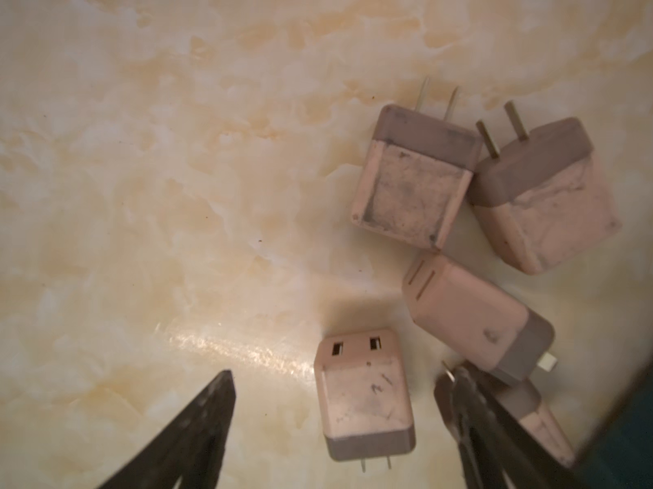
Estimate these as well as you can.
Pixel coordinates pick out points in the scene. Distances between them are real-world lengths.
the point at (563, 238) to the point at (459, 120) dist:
6.4cm
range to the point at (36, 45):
14.4cm
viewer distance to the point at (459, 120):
12.3cm
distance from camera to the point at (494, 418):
7.1cm
